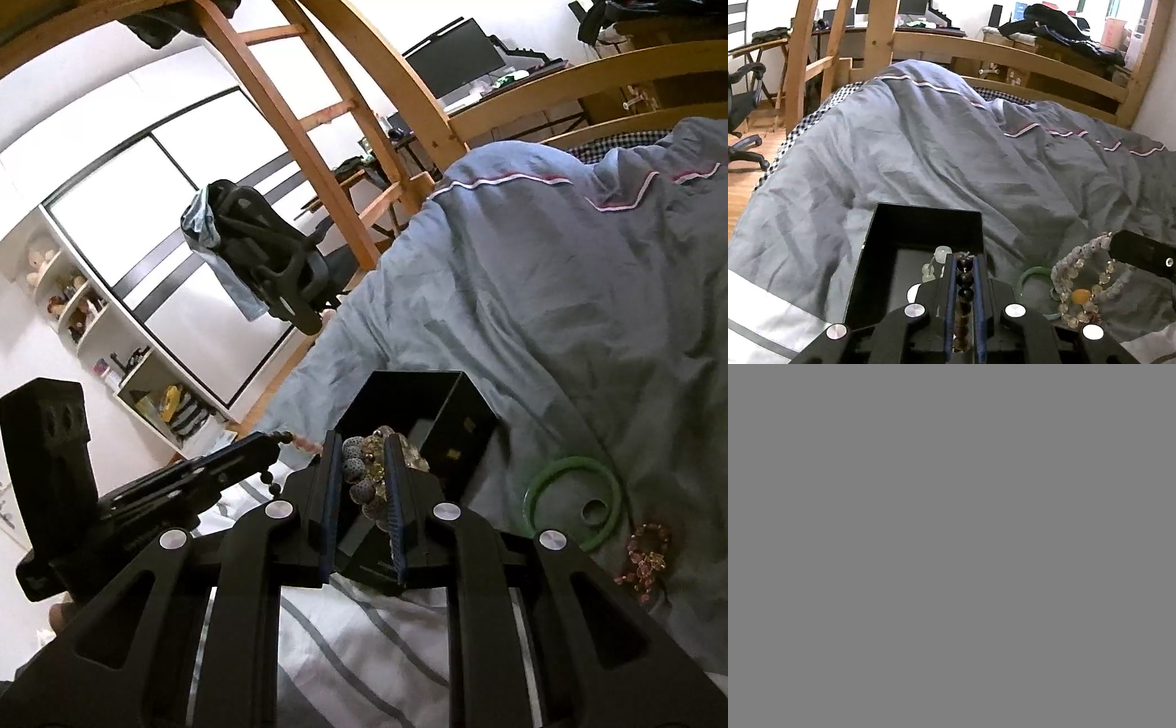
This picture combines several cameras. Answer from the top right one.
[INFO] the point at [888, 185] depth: 35.5 centimeters
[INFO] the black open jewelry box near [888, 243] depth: 28.6 centimeters
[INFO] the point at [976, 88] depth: 86.0 centimeters
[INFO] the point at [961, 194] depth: 35.3 centimeters
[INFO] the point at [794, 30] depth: 42.4 centimeters
